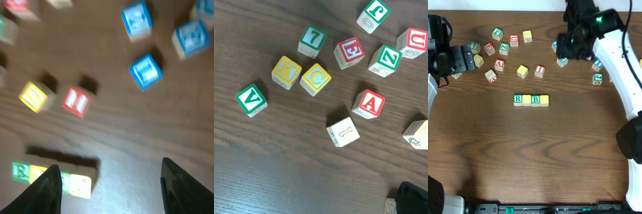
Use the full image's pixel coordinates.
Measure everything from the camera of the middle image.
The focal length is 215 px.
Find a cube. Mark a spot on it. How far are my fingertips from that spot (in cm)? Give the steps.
Where the fingertips would meet: at (289, 194), depth ~ 9.5 cm
Cube: at (368, 104), depth ~ 28.4 cm
Ahead = object depth - fingertip depth = 28.4 - 9.5 = 18.9 cm
Right of the fingertips ~ 10.3 cm
Down from the fingertips ~ -5.3 cm
Straight-line distance = sqrt(ahead**2 + right**2 + down**2) = sqrt(18.9**2 + 10.3**2 + (-5.3)**2) = 22.2 cm
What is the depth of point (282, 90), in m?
0.309
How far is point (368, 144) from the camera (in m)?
0.309
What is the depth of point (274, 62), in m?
0.313
